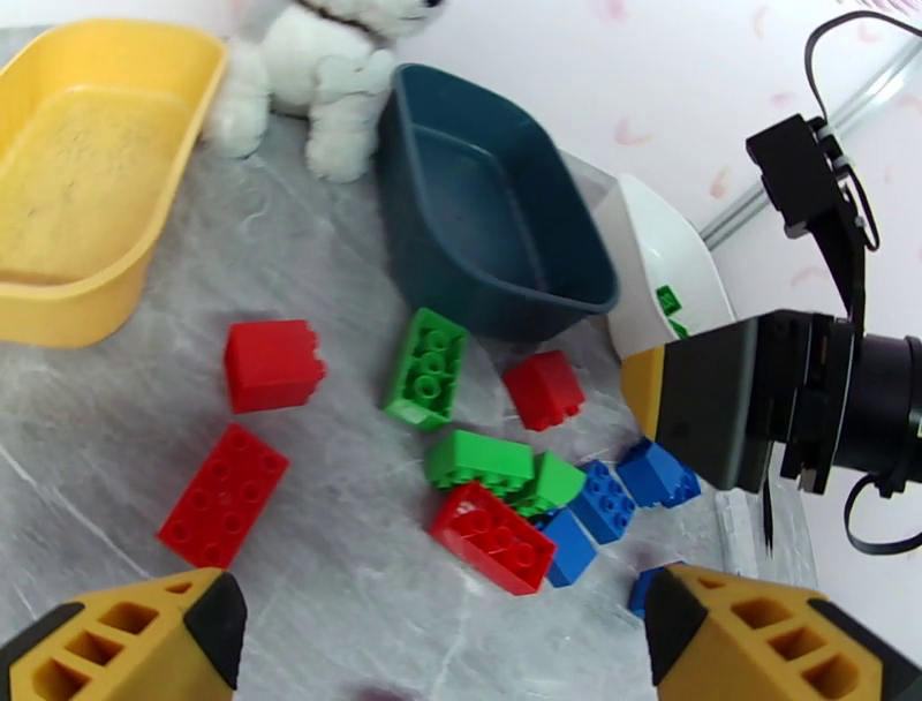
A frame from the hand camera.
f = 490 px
Someone meant to say 'the left one' of the blue brick @ 574,556 and the plush dog, as the camera sees them, but said 'the right one' by mistake. Which did they intend, the plush dog or the blue brick @ 574,556?
A) the blue brick B) the plush dog
Answer:
B
Which way, rightward or leftward in the camera's view, must the blue brick @ 574,556 be slid to knock into the plush dog?
A) rightward B) leftward
Answer:
B
To crop the blue brick @ 574,556 out of the photo while keeping the plush dog, which edge should you trim from: top or bottom?
A) bottom B) top
Answer:
A
